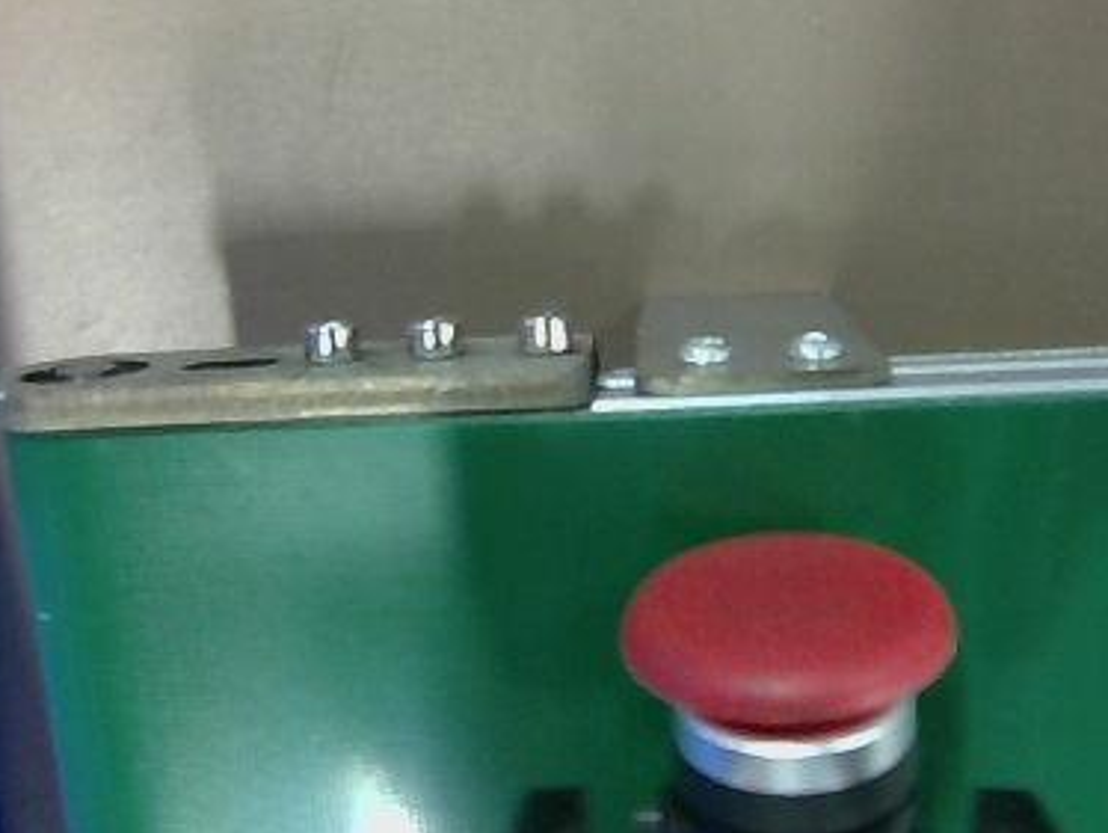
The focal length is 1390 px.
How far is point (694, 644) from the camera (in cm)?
17.7
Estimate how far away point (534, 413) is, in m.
0.20
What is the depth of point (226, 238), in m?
0.25
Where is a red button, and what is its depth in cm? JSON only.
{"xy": [792, 635], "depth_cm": 17.7}
